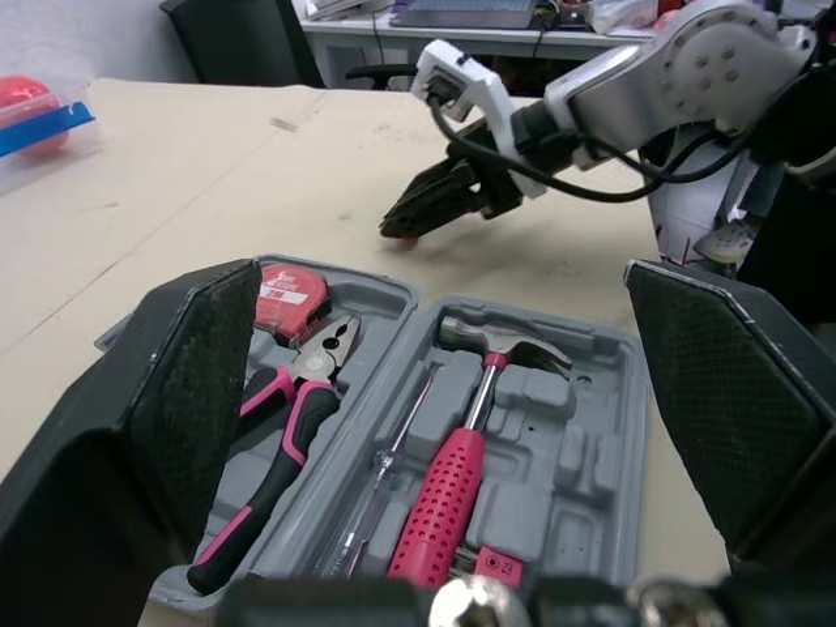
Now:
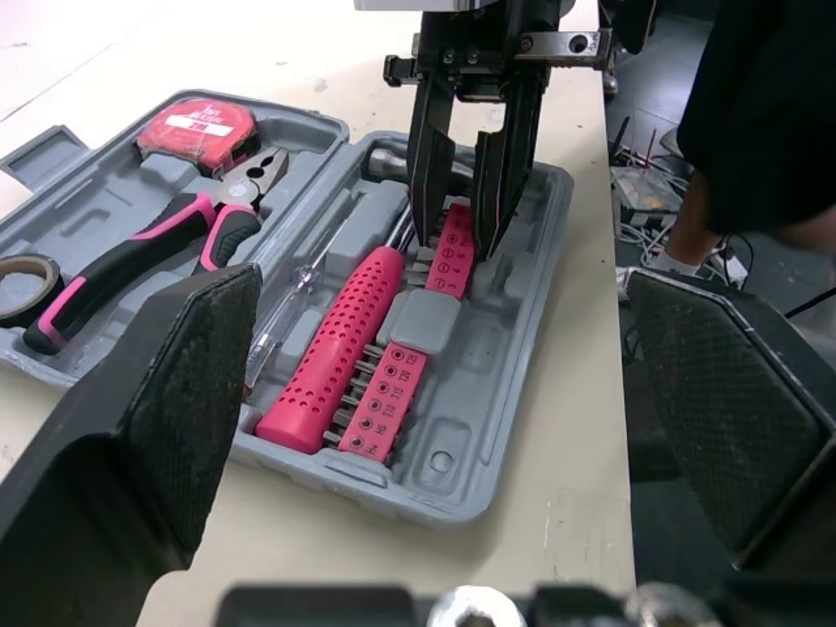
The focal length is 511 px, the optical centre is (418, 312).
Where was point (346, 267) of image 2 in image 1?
[428, 450]
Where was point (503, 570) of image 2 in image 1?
out of view
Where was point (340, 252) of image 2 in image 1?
[420, 435]
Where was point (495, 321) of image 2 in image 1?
[585, 512]
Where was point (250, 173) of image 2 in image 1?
[325, 343]
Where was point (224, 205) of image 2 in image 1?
[303, 381]
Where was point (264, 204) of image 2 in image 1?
[341, 378]
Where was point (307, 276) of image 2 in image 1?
[389, 461]
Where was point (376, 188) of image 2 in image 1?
[450, 358]
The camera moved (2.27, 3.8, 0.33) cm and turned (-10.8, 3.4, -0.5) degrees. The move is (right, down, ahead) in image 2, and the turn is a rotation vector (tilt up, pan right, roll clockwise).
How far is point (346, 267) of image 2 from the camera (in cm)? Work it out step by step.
Match in image 1: (428, 450)
Lens distortion: small
With the camera's turn undone = (428, 450) rotated by (10.8, -3.4, 0.5) degrees = (397, 351)
Shift in y = 351 - 267 = 84 px
Pixels from centre = 351 - 312 = 39 px
Depth = (focal length × move down - pixels from centre × move ahead) / shift = (511 × 3.8 - 39 × 0.33) / 84 = (1941.8 - 12.87) / 84 = 1928.93 / 84 = 23.0 cm
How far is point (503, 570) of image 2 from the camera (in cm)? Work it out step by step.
Match in image 1: out of view, so can't triangulate
Depth ≈ 16.7 cm
